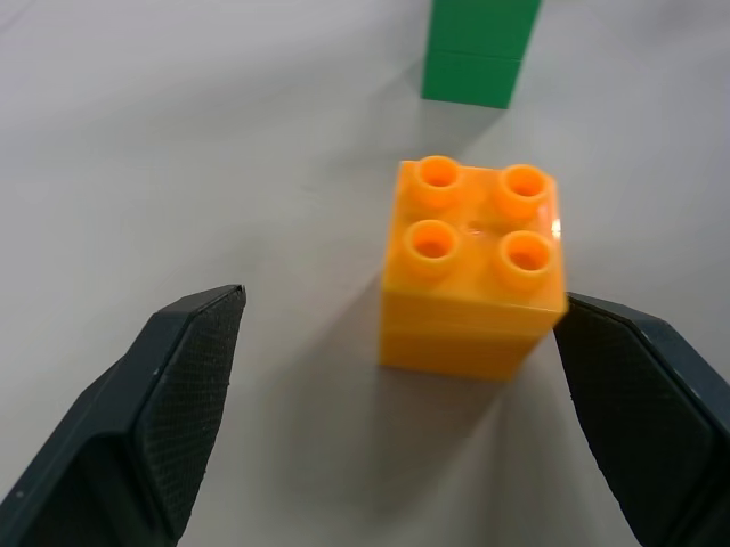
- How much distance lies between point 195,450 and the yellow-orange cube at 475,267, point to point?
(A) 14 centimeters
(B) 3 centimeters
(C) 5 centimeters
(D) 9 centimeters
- C
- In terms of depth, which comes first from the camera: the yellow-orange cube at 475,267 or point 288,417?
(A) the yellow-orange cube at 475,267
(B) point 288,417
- A
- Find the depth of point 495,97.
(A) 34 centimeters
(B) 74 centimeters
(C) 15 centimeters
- C
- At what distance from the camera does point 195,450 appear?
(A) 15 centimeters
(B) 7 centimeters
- B
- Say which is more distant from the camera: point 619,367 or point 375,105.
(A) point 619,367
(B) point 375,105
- B
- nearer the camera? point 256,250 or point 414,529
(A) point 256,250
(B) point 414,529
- B
